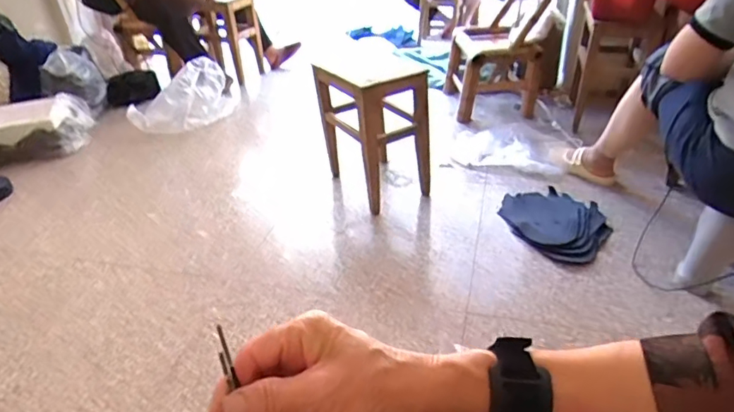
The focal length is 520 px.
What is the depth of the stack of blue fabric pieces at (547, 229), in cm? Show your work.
Endpoints: (501, 201), (606, 240)
True size: about 31.9 cm
Apparent size = sqrt((606 - 501)^2 + (240 - 201)^2) = 112 px
Depth = focal length * true size / apparent size = 520 * 31.9 / 112 = 148.1 cm
